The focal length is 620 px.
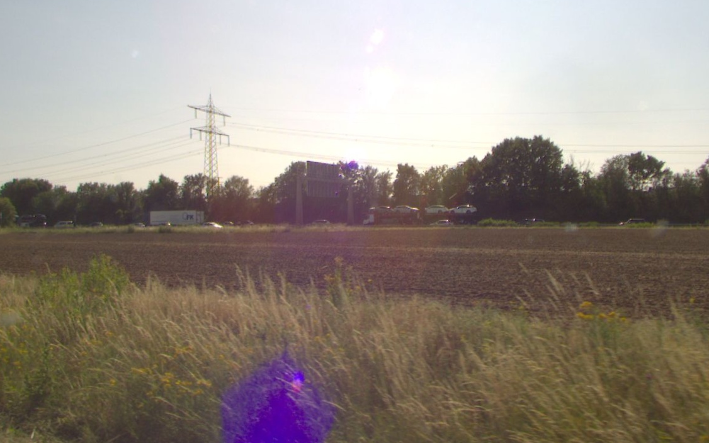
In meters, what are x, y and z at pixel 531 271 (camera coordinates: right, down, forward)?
(4.14, 1.14, 14.73)

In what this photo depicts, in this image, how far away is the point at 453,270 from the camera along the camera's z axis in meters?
15.1

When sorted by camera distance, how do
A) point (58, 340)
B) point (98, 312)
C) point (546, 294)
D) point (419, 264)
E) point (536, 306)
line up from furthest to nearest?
1. point (419, 264)
2. point (546, 294)
3. point (536, 306)
4. point (98, 312)
5. point (58, 340)

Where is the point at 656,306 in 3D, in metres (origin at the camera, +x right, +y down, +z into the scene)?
(4.59, 1.26, 9.70)

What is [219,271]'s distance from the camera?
1500cm

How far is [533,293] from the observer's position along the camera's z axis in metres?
11.0

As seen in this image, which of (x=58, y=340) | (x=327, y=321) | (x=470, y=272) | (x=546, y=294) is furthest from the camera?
(x=470, y=272)

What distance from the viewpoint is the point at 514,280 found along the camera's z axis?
42.2ft

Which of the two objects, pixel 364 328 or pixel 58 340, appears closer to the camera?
pixel 364 328

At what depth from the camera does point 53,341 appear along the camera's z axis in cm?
657

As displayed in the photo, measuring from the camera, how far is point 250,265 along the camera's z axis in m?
16.4

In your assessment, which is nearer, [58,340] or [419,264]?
[58,340]

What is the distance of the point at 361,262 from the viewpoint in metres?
17.4

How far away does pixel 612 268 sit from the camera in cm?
1572

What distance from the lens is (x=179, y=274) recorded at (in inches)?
580

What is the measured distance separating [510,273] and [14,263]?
14451 mm

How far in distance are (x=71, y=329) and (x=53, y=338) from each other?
329mm

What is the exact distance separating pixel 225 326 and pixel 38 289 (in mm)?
3300

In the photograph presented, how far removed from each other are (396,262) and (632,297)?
7685 millimetres

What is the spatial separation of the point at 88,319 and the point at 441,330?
159 inches

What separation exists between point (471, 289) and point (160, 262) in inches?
397

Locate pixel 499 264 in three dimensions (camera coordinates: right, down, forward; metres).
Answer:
(3.90, 1.12, 17.00)

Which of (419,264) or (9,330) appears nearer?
(9,330)
